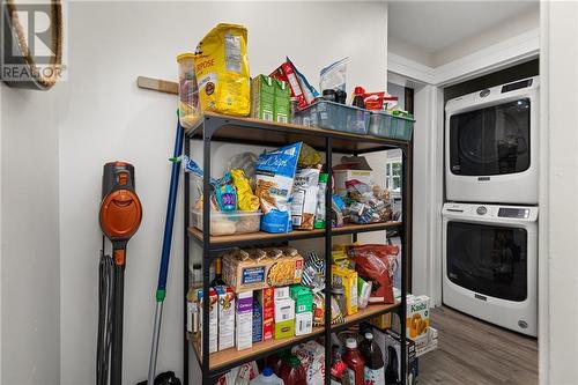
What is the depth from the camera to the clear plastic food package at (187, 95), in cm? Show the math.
Opposite edges: (187, 52), (190, 127)
Actual size across the view: about 31.5 cm
Apparent size = sqrt((190 - 187)^2 + (127 - 52)^2) = 75 px
Focal length: about 280 px
Distance from the camera = focal length * actual size / apparent size = 280 * 31.5 / 75 = 117.6 cm
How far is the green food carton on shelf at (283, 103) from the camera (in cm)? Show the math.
Opposite edges: (281, 80), (282, 123)
Actual size across the view: about 17.8 cm
Apparent size = sqrt((282 - 281)^2 + (123 - 80)^2) = 43 px
Distance from the camera = focal length * actual size / apparent size = 280 * 17.8 / 43 = 115.9 cm
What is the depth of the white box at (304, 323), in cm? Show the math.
Opposite edges: (303, 312), (303, 334)
Actual size across the view: about 9.7 cm
Apparent size = 334 - 312 = 22 px
Distance from the camera = focal length * actual size / apparent size = 280 * 9.7 / 22 = 123.5 cm
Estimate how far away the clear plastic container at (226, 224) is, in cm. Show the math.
Opposite edges: (190, 222), (260, 224)
Actual size across the view: about 27.2 cm
Apparent size = sqrt((260 - 190)^2 + (224 - 222)^2) = 70 px
Distance from the camera = focal length * actual size / apparent size = 280 * 27.2 / 70 = 108.8 cm
